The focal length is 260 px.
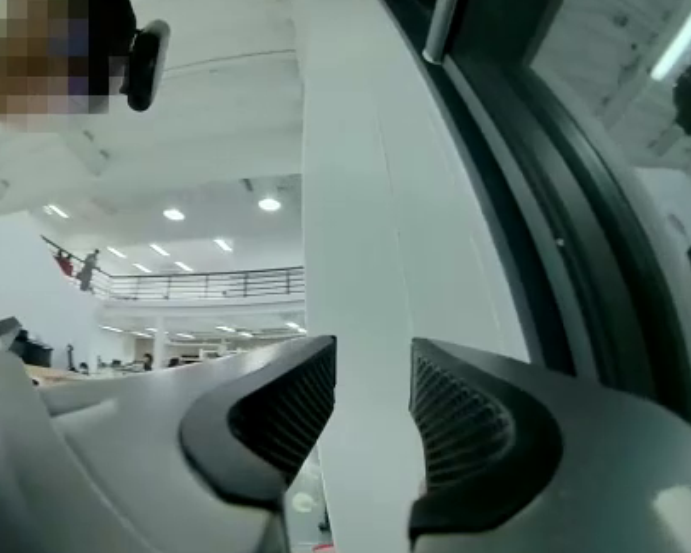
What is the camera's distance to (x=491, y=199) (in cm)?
29.6

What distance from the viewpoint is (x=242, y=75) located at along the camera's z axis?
117.0 cm

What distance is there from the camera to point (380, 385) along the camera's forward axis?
0.256 meters

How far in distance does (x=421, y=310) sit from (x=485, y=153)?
0.814ft

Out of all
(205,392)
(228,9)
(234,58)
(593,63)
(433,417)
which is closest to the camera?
(205,392)

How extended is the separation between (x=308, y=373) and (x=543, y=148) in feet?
1.169

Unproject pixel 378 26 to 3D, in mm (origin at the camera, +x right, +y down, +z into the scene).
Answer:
(74, -656, 476)

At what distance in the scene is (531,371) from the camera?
2.60 inches

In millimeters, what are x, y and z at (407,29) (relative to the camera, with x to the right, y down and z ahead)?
(147, -619, 450)

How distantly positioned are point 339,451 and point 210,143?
207.7 cm

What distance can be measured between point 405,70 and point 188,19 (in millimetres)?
1331

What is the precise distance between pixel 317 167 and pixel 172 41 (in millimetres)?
1511

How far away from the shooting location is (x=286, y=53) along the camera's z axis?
3.505 ft

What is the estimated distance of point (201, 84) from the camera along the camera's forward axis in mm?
1178

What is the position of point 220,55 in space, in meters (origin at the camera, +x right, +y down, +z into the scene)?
(-0.738, -1.167, 1.024)

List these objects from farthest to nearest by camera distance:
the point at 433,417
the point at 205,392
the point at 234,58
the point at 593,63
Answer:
the point at 234,58 > the point at 593,63 > the point at 433,417 > the point at 205,392

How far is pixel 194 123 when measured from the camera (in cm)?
144.7

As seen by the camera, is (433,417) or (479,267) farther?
(479,267)

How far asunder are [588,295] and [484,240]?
0.454 feet

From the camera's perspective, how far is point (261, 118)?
148.4cm

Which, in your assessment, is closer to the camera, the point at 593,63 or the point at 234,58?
the point at 593,63

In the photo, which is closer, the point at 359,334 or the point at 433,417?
the point at 433,417

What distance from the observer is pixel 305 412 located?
90 millimetres
